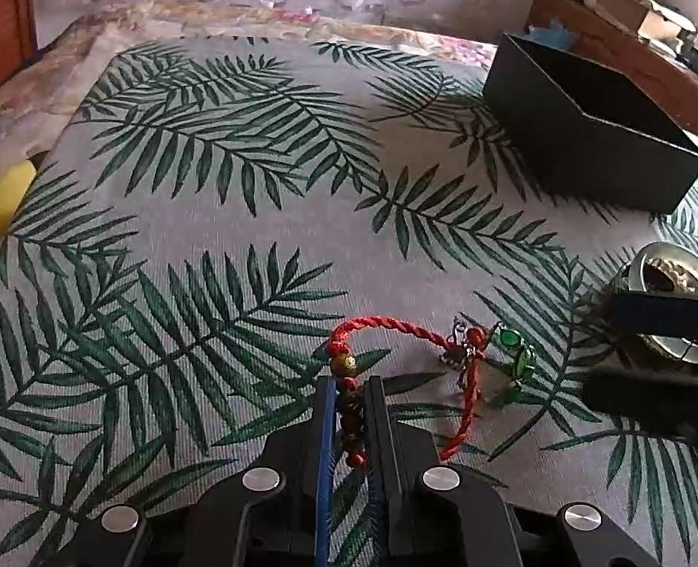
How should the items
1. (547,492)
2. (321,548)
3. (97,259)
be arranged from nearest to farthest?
1. (321,548)
2. (547,492)
3. (97,259)

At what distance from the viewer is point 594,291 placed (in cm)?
20.5

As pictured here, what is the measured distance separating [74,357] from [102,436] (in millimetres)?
32

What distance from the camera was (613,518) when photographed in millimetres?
130

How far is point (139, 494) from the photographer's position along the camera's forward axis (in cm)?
11.2

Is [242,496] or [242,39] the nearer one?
[242,496]

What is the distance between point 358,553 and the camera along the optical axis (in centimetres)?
11.5

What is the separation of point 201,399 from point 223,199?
3.83 inches

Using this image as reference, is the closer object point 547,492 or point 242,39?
point 547,492

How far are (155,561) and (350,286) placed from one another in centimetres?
12.9

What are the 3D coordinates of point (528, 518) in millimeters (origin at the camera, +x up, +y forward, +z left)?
(-44, 72, -33)

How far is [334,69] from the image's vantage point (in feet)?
1.017

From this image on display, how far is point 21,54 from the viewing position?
0.829 m

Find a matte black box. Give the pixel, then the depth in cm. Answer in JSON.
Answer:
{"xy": [596, 136], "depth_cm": 21.8}

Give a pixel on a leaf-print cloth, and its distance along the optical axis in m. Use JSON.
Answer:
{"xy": [218, 247], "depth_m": 0.179}

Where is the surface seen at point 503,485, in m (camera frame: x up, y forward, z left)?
(-0.067, 0.135, -0.051)

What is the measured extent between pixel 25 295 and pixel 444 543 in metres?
0.166

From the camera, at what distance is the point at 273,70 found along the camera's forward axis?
0.294m

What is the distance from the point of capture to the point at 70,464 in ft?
0.368

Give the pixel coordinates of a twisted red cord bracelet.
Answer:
[410,336]
